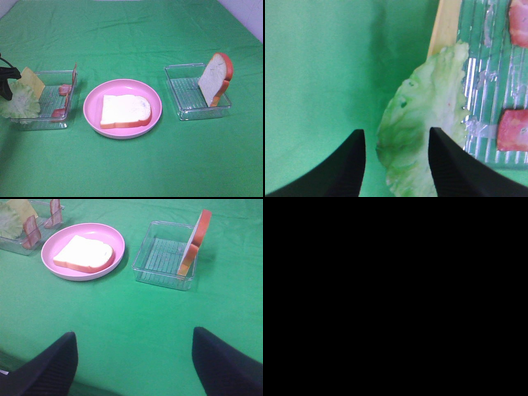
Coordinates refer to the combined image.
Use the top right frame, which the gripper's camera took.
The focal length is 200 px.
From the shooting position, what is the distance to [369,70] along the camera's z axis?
0.185m

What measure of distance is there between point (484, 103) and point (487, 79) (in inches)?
0.92

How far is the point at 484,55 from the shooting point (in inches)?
7.67

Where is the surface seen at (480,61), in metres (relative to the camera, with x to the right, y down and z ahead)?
(0.081, -0.027, 0.195)

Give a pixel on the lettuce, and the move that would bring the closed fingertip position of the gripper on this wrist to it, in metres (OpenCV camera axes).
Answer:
[429,107], offset (0.021, -0.021, 0.004)

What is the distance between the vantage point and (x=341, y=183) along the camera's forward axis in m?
0.074

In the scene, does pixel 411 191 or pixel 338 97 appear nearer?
pixel 411 191

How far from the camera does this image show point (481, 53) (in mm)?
194

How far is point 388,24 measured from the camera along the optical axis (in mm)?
182

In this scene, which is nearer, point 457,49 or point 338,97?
point 457,49

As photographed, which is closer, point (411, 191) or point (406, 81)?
point (406, 81)

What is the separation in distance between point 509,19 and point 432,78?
12.8 centimetres

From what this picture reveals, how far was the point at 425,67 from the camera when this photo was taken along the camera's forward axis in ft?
0.368

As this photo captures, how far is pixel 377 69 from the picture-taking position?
0.608ft

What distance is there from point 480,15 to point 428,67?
114 millimetres

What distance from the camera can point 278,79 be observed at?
0.582 ft

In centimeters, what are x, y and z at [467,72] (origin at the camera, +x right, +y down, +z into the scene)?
(6.9, -1.6, 19.4)

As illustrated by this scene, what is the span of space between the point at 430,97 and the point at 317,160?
0.129 m
